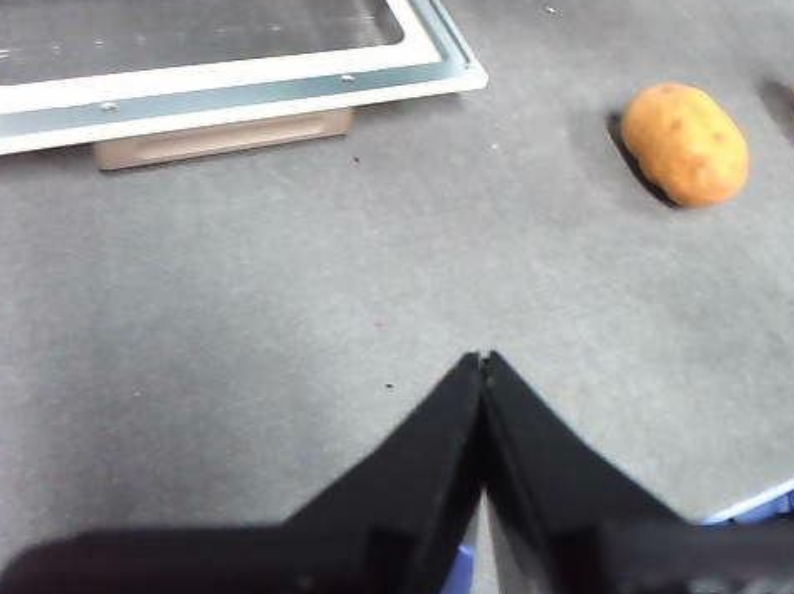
The potato would vanish from the frame earliest under a pan in which direction, left or right? -> left
One statement says the potato is right of the image centre; another says it is left. Which should be rejected, the first or the second? -> the second
